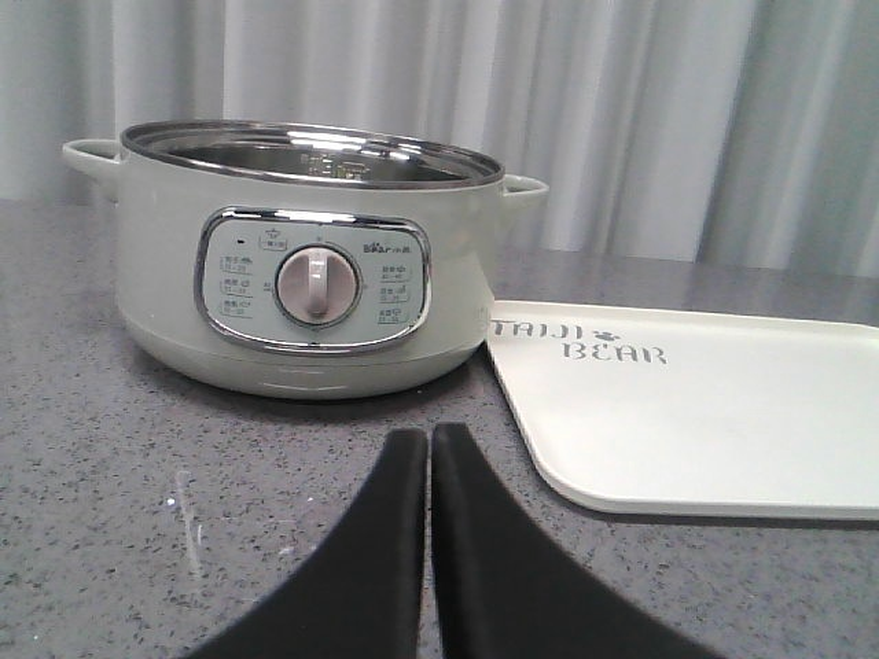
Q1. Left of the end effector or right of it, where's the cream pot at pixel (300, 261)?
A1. Left.

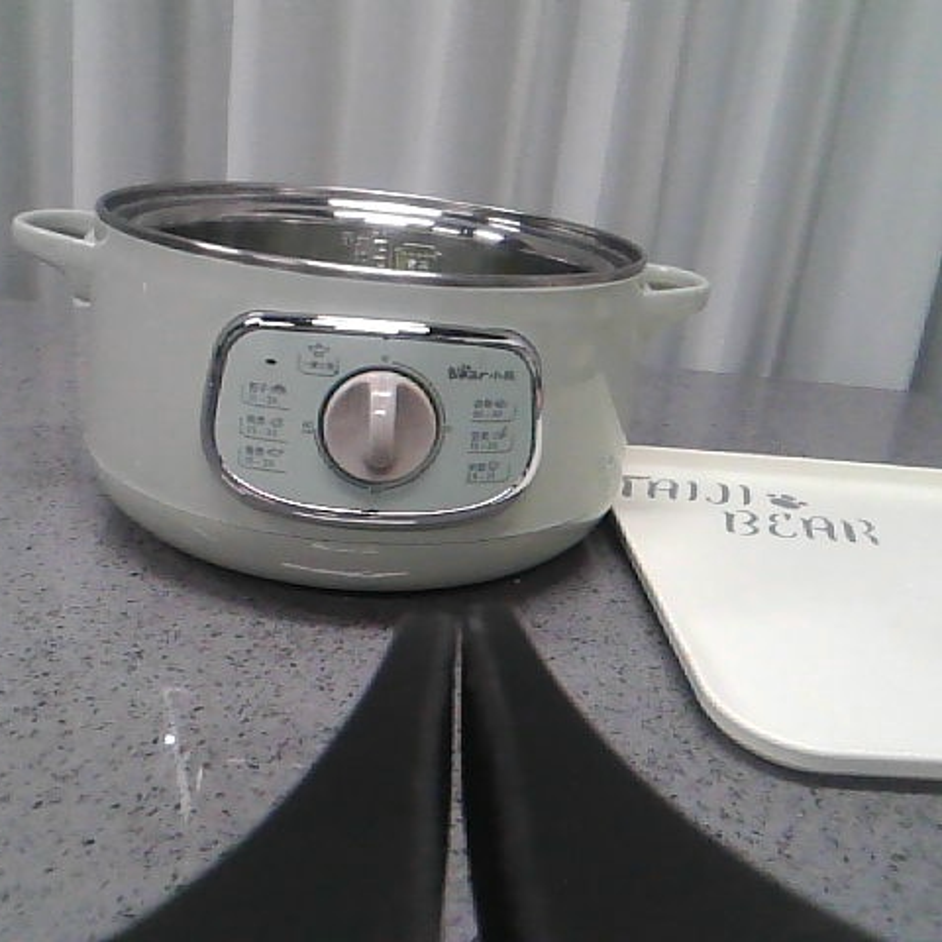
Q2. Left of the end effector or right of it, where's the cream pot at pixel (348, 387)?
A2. Left.

